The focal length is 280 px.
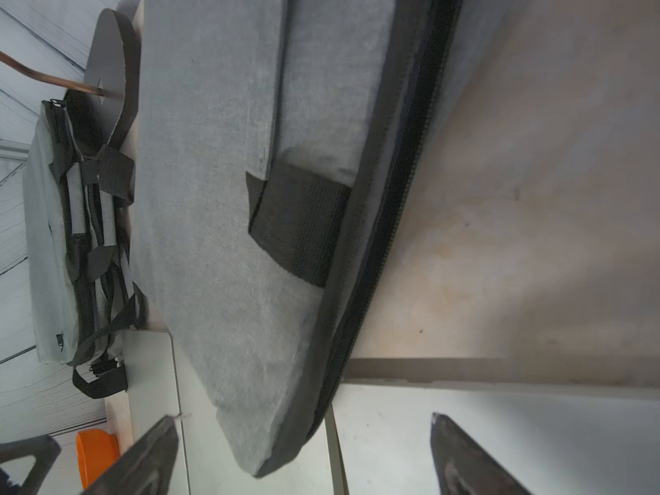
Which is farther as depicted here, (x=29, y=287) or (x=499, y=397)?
(x=29, y=287)

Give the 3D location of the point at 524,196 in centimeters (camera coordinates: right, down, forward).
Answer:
(6.7, -1.6, 10.4)

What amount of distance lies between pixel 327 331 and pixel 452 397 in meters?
0.059

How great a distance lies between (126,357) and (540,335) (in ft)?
1.657

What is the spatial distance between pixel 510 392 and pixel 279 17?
15.7 cm

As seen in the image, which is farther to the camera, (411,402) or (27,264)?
(27,264)

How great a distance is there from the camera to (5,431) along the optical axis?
1.499 ft

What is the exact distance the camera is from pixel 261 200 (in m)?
0.124

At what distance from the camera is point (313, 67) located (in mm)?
106

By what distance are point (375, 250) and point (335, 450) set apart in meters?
0.117

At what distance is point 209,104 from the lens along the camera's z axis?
0.154m

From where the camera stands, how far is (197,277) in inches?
7.10

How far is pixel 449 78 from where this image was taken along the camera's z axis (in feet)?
0.340

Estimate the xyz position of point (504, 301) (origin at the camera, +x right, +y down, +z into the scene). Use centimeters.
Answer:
(6.4, 1.9, 10.8)

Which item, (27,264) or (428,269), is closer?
(428,269)

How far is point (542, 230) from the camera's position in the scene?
3.98 inches

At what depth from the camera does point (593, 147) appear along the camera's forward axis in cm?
9.3
